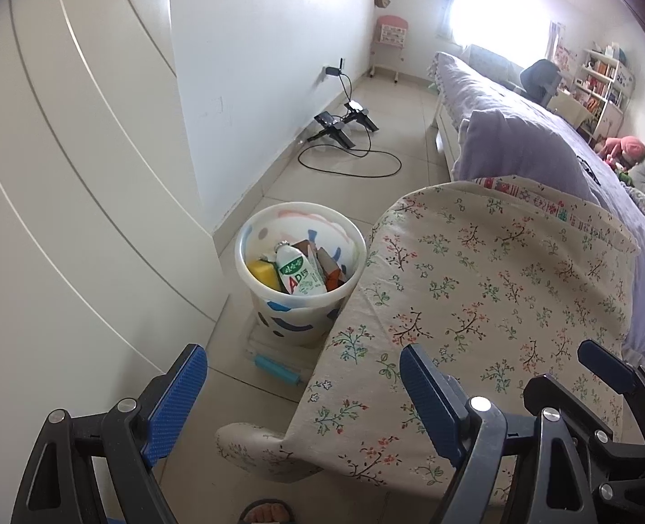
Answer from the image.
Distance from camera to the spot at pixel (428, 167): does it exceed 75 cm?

Yes

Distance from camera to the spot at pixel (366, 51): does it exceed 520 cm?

No

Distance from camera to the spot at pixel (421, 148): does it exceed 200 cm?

No

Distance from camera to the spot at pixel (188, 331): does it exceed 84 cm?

No

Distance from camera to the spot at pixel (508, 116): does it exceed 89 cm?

No

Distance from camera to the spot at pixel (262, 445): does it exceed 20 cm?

Yes

